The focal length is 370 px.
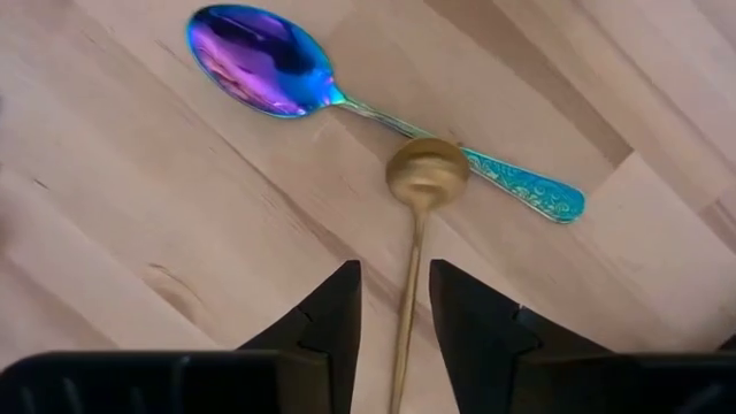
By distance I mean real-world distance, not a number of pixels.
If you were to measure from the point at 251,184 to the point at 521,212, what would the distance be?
0.459 feet

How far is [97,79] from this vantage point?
18.7 centimetres

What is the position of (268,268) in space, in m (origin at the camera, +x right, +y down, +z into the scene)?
(-0.052, 0.031, 0.199)

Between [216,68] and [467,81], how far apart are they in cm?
11.7

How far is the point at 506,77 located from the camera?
0.598ft

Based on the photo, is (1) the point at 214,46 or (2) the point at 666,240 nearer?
(1) the point at 214,46

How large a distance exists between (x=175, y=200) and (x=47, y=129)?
0.244 ft

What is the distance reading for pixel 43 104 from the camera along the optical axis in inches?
7.47

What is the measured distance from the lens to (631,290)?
0.643 ft

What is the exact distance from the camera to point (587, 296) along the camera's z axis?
0.646 feet

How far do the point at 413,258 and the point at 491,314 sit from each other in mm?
123

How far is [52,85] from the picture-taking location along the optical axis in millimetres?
188

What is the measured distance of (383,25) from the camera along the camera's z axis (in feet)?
0.59

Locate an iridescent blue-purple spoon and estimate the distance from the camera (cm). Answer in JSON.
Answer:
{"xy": [261, 60], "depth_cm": 16.4}

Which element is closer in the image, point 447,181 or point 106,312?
point 447,181

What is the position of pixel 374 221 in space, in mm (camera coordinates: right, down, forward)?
(5, 6, 194)

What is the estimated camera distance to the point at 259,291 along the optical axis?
20.1cm

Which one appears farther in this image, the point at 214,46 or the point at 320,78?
the point at 320,78

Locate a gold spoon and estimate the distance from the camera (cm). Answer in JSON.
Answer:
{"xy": [424, 176], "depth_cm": 18.2}
